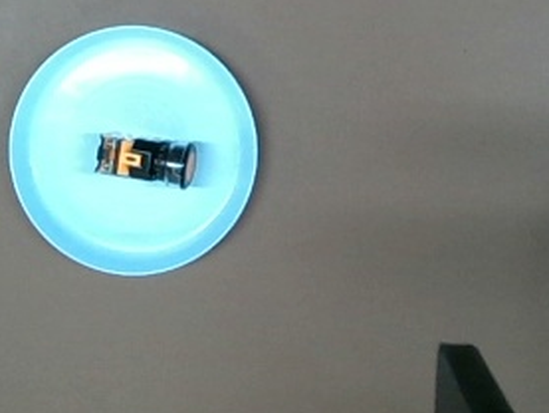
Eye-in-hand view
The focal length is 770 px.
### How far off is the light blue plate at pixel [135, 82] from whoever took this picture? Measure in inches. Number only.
23.0

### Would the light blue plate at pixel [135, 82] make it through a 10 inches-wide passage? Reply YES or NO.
YES

